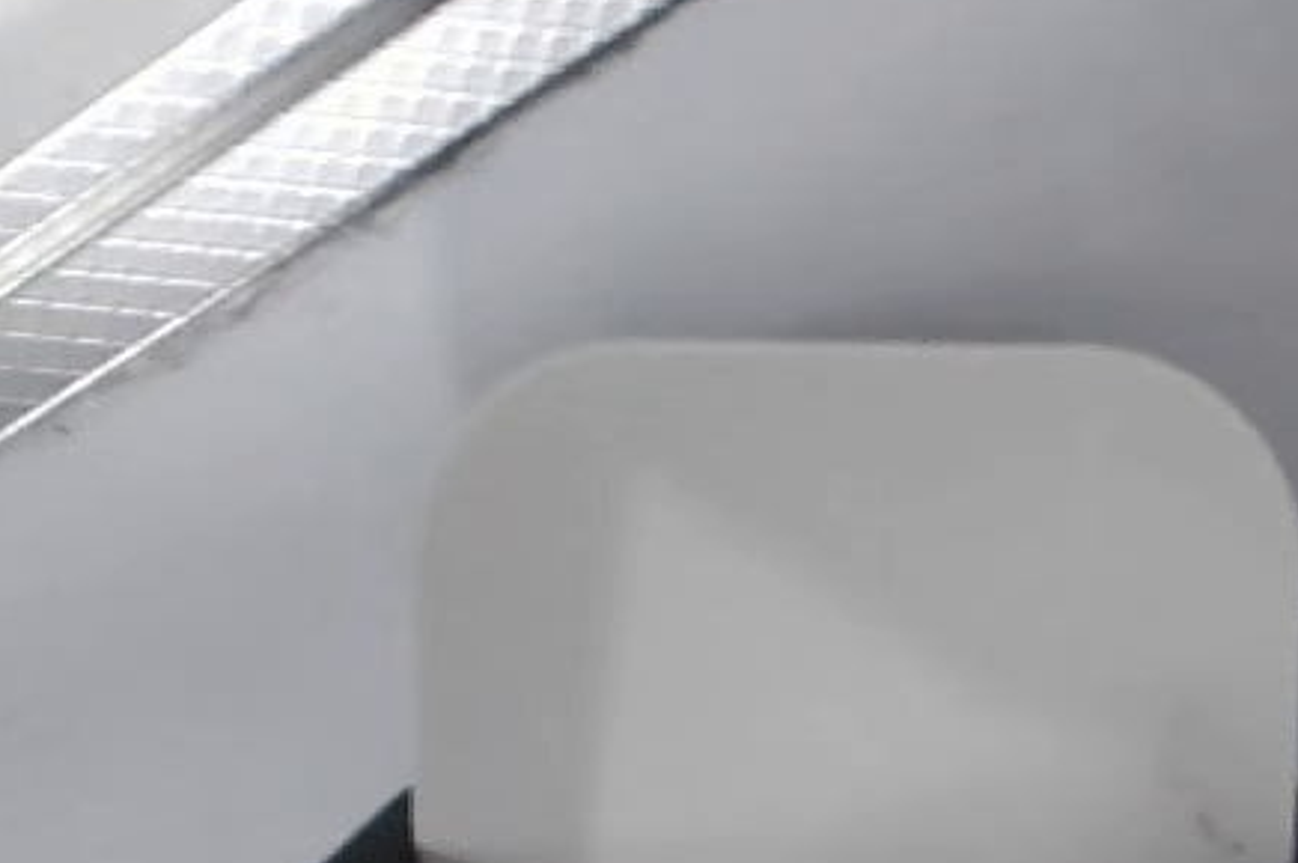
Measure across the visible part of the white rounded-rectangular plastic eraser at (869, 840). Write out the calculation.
Real size ≈ 6.1 cm
Edge pixels: (421, 840), (1290, 840)
Apparent size = 1290 − 421 = 869 px
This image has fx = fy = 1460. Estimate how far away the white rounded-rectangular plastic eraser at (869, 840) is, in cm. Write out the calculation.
Distance from the camera = focal length × real size ÷ apparent size = 1460 × 6.1 ÷ 869 = 10.2 cm
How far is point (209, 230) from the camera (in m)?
0.12
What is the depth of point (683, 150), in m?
0.12
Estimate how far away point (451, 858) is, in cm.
10.3
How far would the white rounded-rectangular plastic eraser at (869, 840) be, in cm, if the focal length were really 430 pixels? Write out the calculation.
Distance from the camera = focal length × real size ÷ apparent size = 430 × 6.1 ÷ 869 = 3.0 cm
